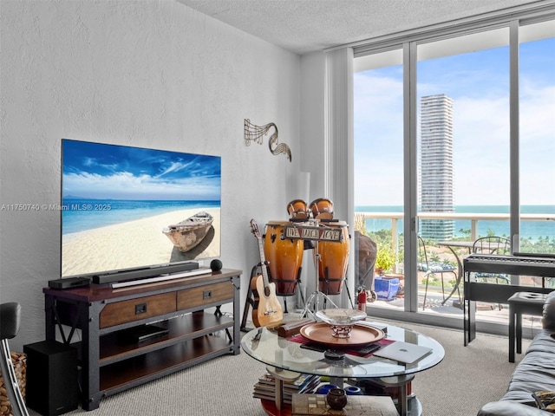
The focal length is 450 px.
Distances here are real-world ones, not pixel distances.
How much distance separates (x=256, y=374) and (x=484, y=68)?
3322 mm

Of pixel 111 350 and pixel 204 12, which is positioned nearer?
pixel 111 350

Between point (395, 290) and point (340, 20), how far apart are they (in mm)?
2640

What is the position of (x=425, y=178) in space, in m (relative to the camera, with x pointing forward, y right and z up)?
(4.35, 1.43, 0.29)

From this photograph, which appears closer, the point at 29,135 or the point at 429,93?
the point at 29,135

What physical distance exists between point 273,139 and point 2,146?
8.51 ft

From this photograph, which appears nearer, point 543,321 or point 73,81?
point 543,321

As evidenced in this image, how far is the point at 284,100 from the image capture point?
4812mm

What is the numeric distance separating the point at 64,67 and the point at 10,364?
7.71 ft

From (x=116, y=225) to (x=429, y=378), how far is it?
2.22m

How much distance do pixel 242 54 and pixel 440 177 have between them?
221 centimetres

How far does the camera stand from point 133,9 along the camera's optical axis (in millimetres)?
3250

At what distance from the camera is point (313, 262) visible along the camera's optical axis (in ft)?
15.7

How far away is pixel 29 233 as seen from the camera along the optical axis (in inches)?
105

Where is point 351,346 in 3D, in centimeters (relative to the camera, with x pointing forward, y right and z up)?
(206, 34, -63)

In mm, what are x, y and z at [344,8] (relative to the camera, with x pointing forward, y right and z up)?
(3773, 564, 1678)

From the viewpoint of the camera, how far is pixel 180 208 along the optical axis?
3.33m

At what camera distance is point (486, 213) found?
4.04 meters

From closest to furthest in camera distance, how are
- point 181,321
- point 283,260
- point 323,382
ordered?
point 323,382, point 181,321, point 283,260

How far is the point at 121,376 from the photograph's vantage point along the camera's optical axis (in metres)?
2.68

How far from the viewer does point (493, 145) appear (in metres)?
4.02

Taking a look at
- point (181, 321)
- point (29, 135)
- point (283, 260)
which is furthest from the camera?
point (283, 260)

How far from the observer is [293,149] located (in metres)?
4.94
